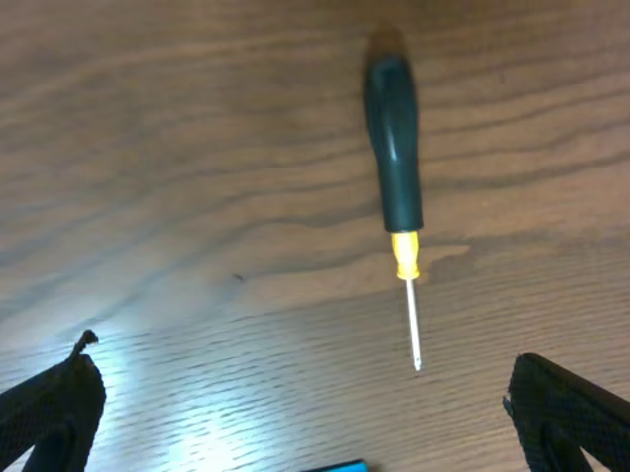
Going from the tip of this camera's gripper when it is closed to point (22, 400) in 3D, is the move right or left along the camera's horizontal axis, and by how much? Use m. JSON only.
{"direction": "left", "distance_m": 0.047}

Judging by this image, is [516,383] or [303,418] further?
[303,418]

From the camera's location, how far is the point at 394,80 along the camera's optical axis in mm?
176

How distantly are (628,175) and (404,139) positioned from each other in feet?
0.42

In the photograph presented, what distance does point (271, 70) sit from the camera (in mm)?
184

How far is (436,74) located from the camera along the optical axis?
0.640 feet

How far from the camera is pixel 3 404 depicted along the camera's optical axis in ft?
0.23

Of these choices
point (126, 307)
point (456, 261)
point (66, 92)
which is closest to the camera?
point (66, 92)

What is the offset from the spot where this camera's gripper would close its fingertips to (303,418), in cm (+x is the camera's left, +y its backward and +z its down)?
(0.3, -12.4, 6.0)

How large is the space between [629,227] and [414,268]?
12.2 cm

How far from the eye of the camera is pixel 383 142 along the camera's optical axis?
0.18 metres

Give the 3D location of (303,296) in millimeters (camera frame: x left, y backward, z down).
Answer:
(5, -206, 29)

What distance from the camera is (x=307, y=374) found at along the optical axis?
0.21 m

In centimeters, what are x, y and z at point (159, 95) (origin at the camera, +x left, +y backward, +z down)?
(6.6, -17.9, -6.0)

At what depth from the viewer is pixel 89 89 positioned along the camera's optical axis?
17.4 centimetres

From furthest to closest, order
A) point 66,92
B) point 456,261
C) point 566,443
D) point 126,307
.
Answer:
point 456,261
point 126,307
point 66,92
point 566,443

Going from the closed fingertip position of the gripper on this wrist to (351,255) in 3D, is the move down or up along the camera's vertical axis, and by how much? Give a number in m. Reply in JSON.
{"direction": "up", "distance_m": 0.025}

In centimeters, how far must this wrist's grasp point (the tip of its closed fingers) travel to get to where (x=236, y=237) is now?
11.1

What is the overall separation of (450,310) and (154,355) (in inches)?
5.85

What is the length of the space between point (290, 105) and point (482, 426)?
199 mm

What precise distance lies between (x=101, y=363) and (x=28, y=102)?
0.395ft

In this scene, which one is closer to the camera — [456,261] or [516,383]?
[516,383]

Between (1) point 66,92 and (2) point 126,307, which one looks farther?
(2) point 126,307

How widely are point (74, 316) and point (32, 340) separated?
22 mm

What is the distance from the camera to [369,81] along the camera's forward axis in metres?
0.18

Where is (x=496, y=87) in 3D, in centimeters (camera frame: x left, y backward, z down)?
(-8.5, -20.0, -7.0)

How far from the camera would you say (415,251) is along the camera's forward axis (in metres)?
0.20
